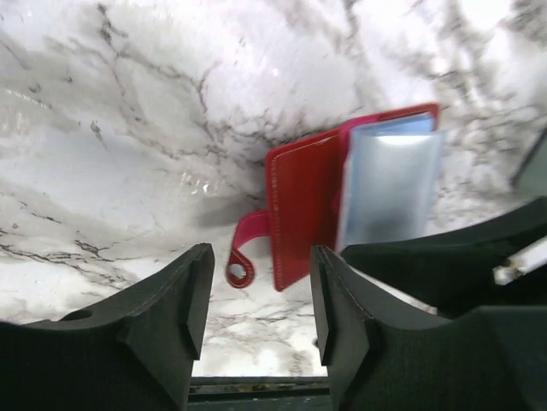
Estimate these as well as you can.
Before grasping the red card holder @ (306, 204), should you move the gripper right? (Y/N)
Y.
fingertips to the red card holder @ (306, 204), forward component along the approach axis only? Tell me briefly.
63 millimetres ahead.
